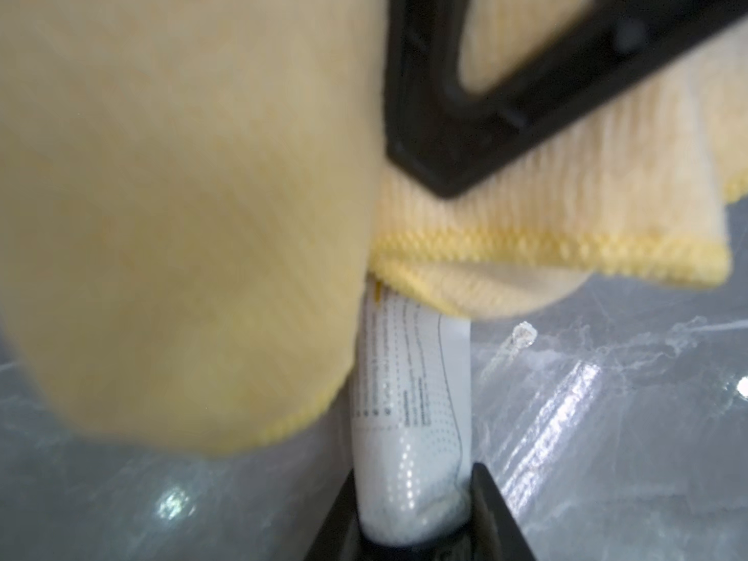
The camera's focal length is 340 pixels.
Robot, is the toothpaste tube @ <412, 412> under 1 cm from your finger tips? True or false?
False.

